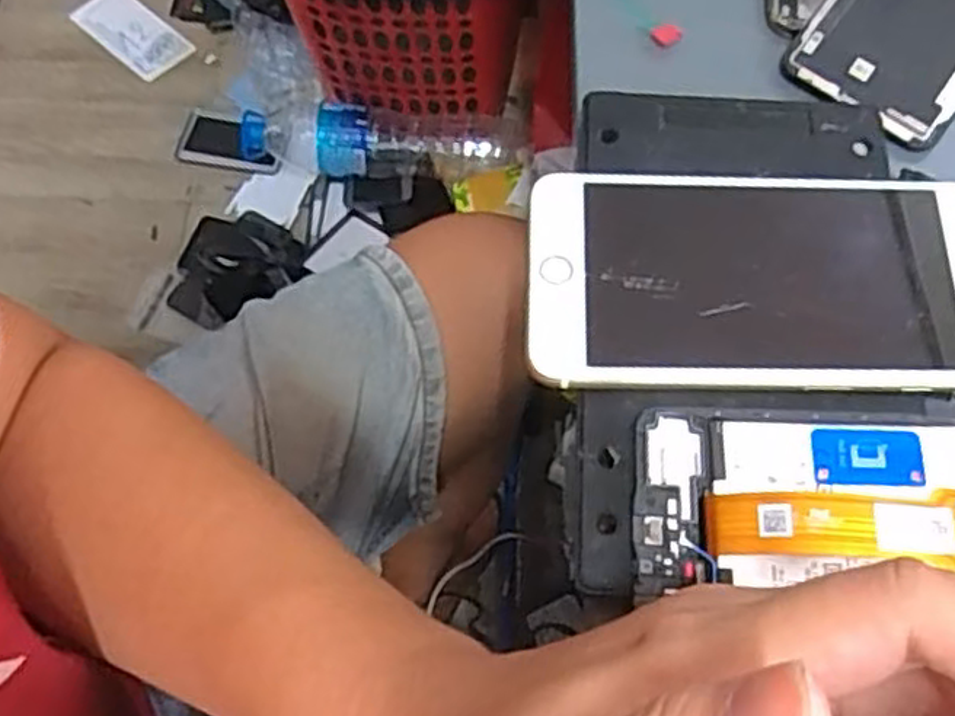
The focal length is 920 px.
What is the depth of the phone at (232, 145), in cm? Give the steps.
Opposite edges: (175, 153), (277, 157)
Physical size across the view ≈ 13.0 cm
Size in pixels = sqrt((277 - 175)^2 + (157 - 153)^2) = 102 px
Depth = focal length * physical size / size in pixels = 920 * 13.0 / 102 = 117.3 cm
